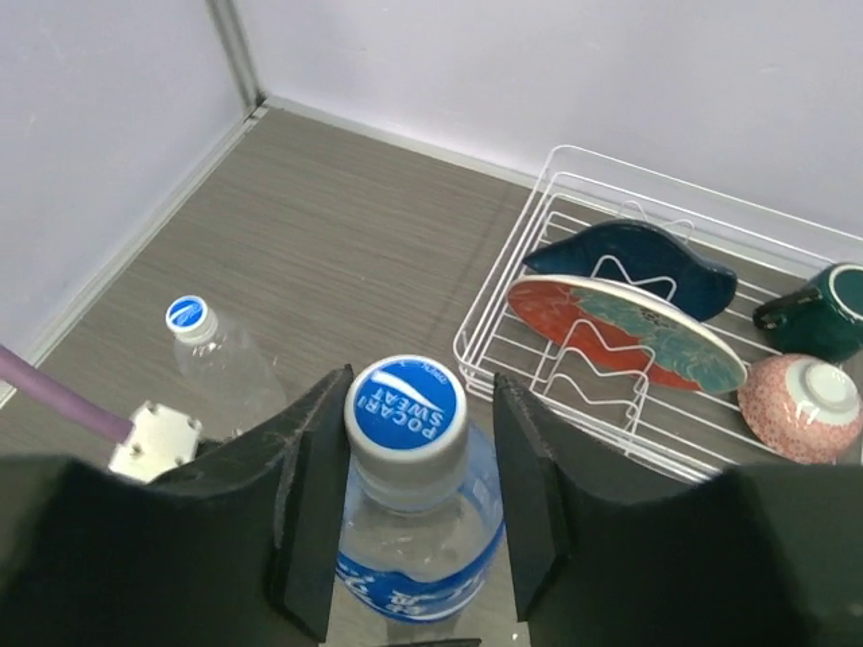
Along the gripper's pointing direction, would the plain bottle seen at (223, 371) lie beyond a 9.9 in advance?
Nope.
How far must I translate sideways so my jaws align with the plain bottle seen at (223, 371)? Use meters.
0.169 m to the left.
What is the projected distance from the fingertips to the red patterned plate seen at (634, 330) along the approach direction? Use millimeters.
Approx. 224 mm.
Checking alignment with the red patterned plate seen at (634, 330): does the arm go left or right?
Right.
